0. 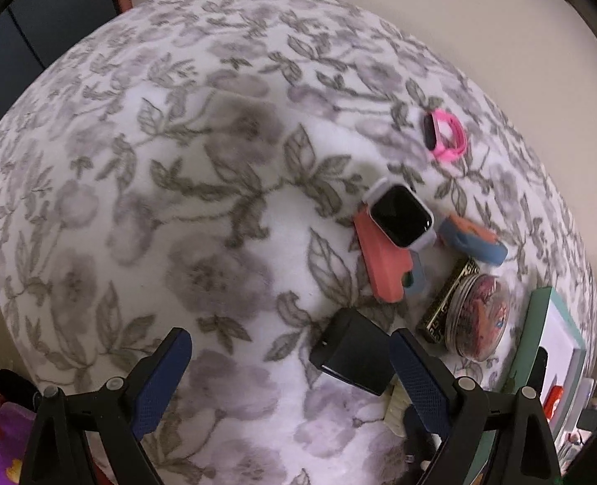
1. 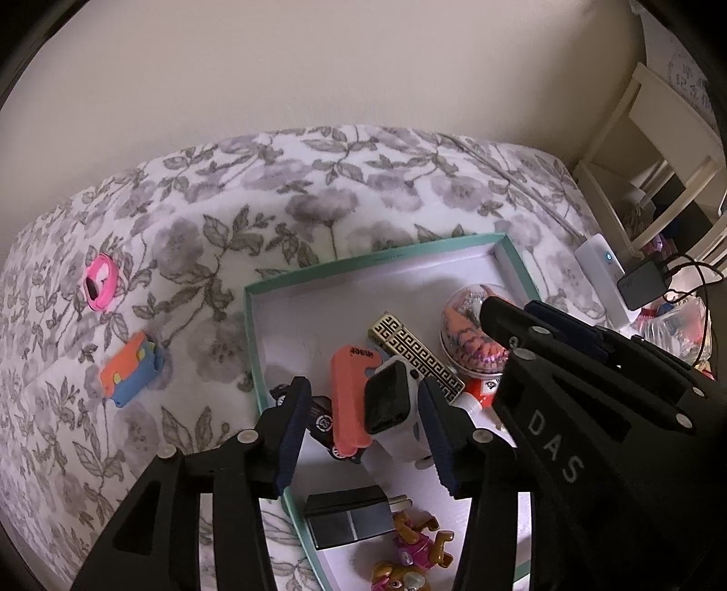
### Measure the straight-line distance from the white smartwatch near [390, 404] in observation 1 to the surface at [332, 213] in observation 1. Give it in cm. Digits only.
18.8

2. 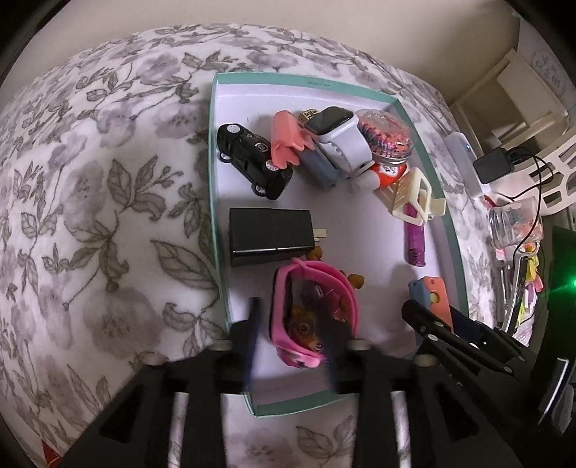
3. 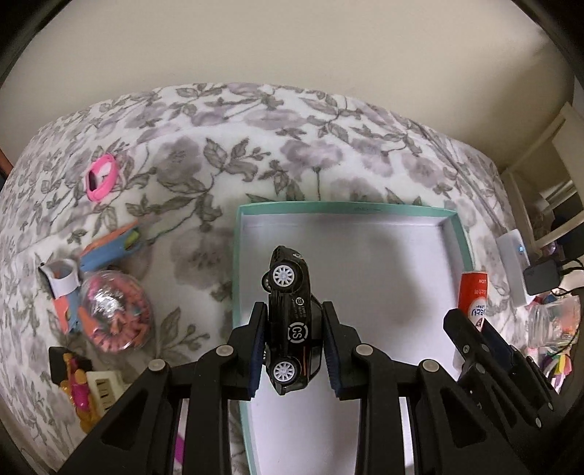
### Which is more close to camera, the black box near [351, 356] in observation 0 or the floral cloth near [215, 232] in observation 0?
black box

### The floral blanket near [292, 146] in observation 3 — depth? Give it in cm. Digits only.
23.8

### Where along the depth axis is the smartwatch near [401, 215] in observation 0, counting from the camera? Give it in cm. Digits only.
15.4

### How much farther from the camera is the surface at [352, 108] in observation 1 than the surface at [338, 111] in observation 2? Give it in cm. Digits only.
17.4

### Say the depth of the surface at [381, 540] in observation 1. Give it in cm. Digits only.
15.5

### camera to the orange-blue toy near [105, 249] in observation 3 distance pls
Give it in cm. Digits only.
14.8

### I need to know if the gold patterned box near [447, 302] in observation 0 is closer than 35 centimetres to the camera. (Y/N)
Y.

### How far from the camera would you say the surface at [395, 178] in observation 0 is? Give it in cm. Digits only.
20.5

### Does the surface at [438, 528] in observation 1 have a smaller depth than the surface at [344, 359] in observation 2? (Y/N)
N.

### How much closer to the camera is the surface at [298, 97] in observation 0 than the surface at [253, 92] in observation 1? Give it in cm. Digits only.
4.3

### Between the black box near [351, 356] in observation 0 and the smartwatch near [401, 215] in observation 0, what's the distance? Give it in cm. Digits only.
9.3

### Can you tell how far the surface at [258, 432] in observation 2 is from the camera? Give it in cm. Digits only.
13.2

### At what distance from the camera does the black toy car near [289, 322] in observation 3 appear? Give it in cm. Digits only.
9.6

